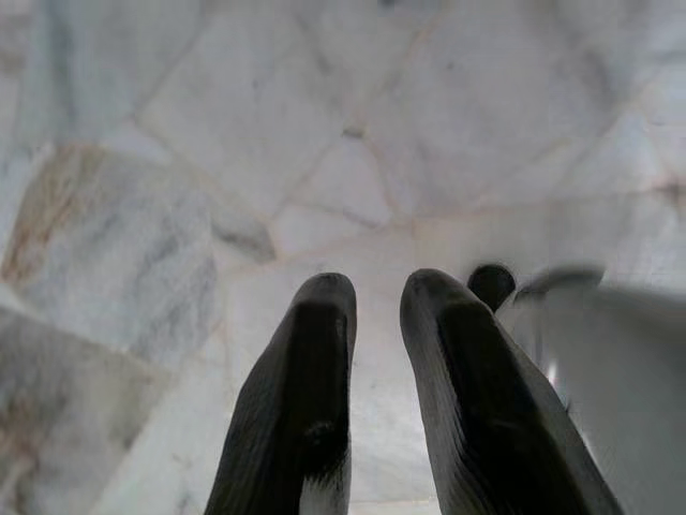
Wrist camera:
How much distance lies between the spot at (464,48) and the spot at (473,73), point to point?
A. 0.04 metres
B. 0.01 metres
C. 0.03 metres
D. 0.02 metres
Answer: A
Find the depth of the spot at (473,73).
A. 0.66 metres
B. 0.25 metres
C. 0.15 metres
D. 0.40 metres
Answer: A
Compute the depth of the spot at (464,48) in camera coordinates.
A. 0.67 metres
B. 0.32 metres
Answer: A
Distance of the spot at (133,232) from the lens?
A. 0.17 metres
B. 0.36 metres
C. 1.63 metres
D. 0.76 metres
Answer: D
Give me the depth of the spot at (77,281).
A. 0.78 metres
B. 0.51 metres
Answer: A
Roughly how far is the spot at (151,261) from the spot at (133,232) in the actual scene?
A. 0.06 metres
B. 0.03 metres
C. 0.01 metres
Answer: A
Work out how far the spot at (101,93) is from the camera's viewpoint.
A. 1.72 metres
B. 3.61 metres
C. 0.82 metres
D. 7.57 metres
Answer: C
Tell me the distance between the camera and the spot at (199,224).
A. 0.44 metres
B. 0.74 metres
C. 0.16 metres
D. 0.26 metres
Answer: B
